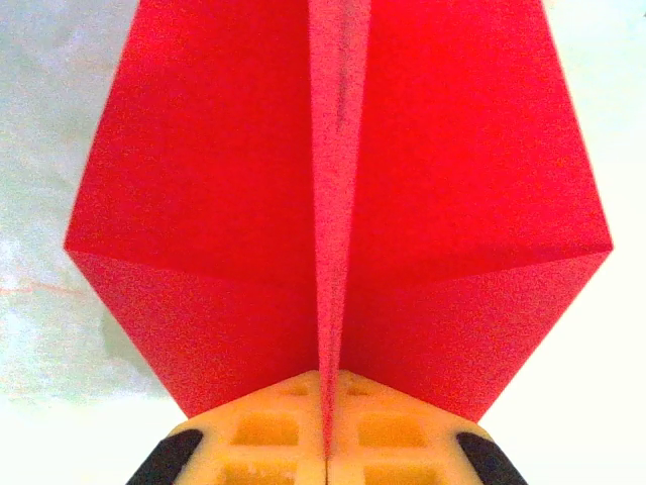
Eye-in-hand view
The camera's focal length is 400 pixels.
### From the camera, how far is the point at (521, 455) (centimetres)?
11.5 cm

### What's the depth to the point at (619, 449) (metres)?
0.118 m

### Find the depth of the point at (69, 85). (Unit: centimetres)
8.1 cm

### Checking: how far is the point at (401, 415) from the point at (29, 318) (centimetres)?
8.7 cm

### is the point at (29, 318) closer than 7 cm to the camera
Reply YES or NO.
NO

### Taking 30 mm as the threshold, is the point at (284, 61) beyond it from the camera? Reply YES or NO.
YES

